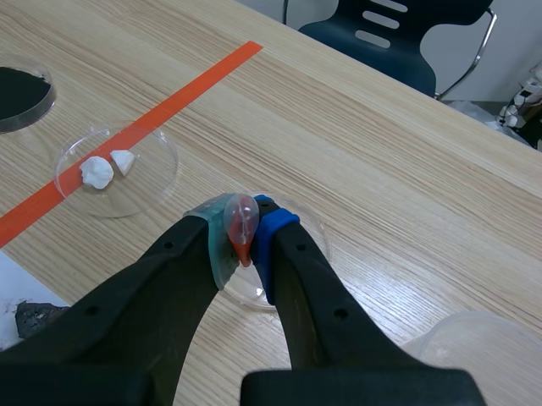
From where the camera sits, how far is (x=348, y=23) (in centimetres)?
95.8

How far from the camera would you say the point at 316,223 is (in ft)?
0.890

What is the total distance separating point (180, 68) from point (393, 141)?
23.3 cm

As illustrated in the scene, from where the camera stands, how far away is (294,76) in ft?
1.212

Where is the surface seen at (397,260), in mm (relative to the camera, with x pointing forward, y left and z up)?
(266, -98, -47)

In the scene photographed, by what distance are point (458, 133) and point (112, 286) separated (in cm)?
39.2

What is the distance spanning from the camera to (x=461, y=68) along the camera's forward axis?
4.051ft

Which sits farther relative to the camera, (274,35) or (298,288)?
(274,35)

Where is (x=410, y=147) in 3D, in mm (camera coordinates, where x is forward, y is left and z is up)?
(340, -138, 55)

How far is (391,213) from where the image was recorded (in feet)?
0.953

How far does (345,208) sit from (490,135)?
0.730 ft

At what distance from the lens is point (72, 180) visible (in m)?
0.253

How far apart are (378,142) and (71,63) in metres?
0.315

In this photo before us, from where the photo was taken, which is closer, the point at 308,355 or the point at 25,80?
the point at 308,355

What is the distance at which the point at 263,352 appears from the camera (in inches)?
8.37

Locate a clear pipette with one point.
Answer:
[241, 220]

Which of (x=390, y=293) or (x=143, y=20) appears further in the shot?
(x=143, y=20)

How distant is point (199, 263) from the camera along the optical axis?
9.5 cm
